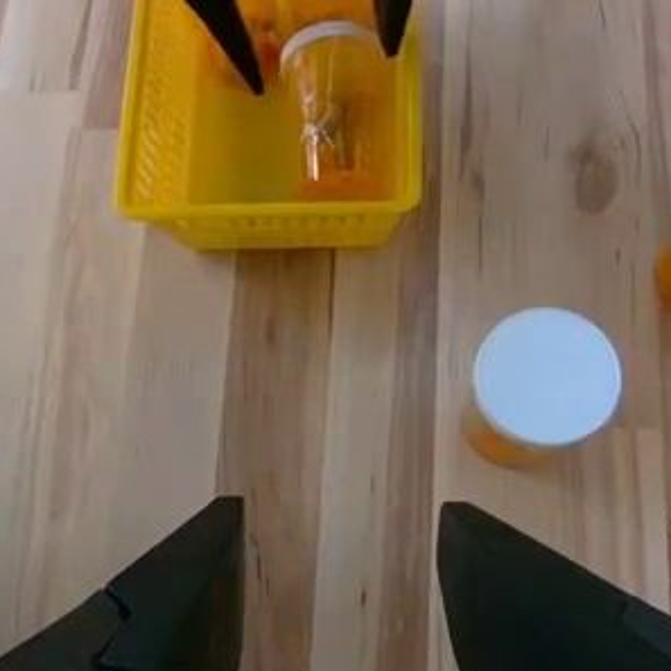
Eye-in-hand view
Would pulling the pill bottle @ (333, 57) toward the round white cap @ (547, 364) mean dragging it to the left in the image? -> no
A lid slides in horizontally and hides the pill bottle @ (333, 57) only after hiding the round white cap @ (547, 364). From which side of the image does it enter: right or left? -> right
